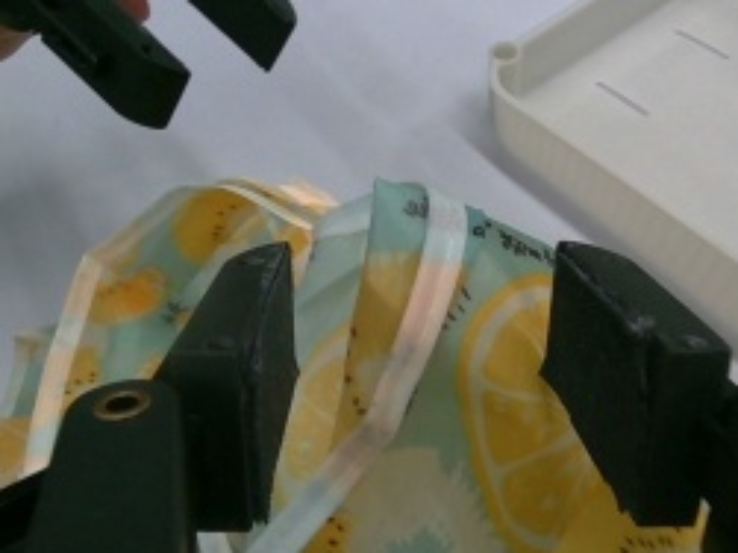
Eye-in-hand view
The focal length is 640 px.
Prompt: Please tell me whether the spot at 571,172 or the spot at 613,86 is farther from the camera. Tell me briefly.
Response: The spot at 613,86.

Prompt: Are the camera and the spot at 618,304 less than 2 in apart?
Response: No.

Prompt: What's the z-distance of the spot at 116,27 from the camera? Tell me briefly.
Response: Somewhere near 6.4 in.

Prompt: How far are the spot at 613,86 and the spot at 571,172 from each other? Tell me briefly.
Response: Roughly 3.4 in.

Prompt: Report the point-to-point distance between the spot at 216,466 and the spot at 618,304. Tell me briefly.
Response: Looks like 2.1 in.

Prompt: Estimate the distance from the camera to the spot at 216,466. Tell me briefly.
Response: Close to 2.9 in.

